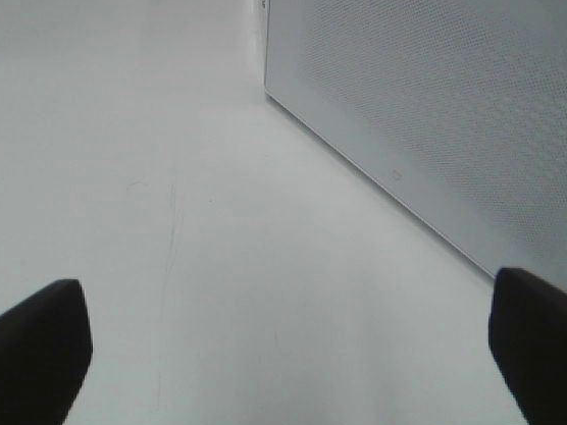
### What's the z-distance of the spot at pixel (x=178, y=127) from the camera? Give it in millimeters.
~506mm.

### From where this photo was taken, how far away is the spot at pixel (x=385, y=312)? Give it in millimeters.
~399mm.

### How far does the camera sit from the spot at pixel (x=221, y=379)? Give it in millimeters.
~360mm.

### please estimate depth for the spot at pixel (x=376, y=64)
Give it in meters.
~0.387m.

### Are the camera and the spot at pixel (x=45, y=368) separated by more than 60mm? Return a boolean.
True

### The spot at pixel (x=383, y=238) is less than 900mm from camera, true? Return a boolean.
True

